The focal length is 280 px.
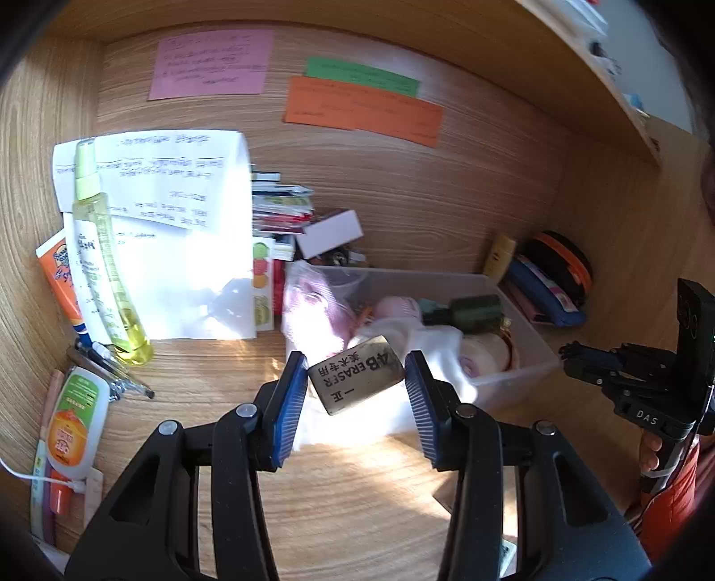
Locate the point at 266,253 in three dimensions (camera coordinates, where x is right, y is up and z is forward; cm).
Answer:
(-8.8, 3.5, 25.5)

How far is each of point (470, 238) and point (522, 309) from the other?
160 millimetres

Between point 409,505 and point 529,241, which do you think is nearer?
point 409,505

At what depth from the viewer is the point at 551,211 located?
46.0 cm

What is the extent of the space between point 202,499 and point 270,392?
0.15 meters

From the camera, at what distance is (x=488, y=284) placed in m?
0.34

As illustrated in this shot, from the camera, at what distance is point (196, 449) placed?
62mm

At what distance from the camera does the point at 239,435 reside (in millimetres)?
64

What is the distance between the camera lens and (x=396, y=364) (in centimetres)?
12.0

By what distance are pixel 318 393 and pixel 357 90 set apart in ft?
1.08

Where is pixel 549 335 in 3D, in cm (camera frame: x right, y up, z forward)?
(32.7, -7.9, 38.2)

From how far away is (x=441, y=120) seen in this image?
32.0cm

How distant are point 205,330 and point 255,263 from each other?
0.311 feet

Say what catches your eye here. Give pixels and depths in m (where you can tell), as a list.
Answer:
- clear plastic bin (531,373)
- tan eraser (356,379): 0.116 m
- yellow spray bottle (107,267)
- white paper sheet (178,233)

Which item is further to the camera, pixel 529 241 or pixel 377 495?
pixel 529 241

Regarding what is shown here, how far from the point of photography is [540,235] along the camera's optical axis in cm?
44.4

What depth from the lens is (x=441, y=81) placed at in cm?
28.2

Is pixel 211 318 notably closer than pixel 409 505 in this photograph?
No
